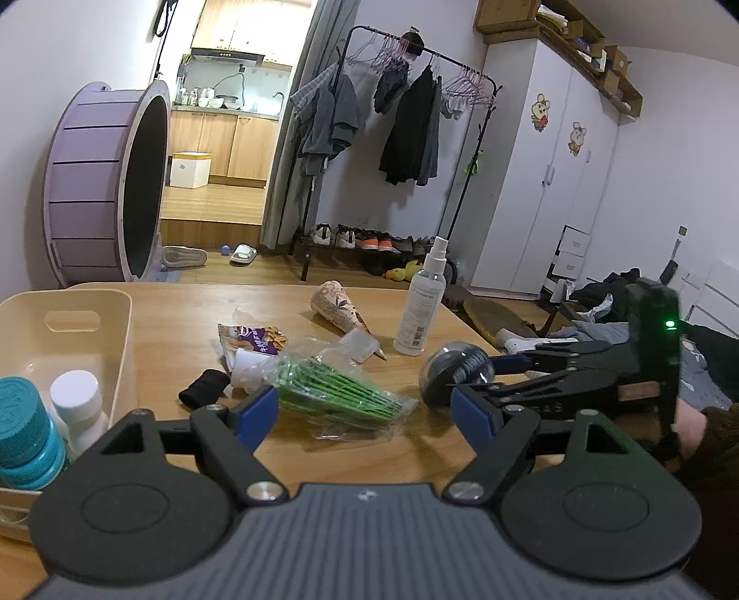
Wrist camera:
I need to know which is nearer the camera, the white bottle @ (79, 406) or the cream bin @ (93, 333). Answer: The white bottle, it seems.
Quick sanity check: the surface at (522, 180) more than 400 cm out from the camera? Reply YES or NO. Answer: NO
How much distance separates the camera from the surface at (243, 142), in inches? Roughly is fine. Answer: Depth: 118 in.
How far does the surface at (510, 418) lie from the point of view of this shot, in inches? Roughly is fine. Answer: About 4 in.
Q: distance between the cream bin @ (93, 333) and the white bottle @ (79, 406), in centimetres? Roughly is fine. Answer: The distance is about 15 cm.
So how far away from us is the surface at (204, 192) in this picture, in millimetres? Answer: Depth: 2617 mm.
